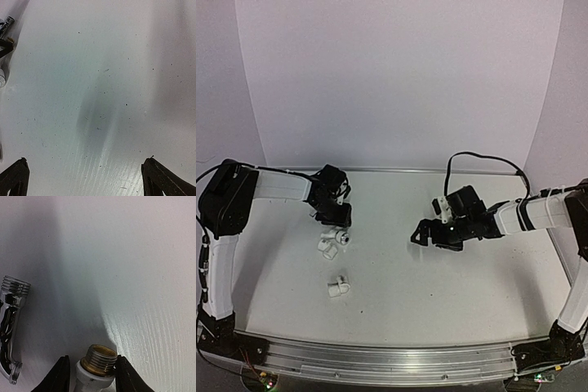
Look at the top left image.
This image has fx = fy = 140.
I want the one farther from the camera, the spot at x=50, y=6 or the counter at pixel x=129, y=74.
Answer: the spot at x=50, y=6
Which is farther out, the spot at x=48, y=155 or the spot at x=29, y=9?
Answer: the spot at x=29, y=9
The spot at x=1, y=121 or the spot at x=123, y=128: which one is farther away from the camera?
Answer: the spot at x=1, y=121
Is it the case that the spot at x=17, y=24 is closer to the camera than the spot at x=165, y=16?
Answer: no
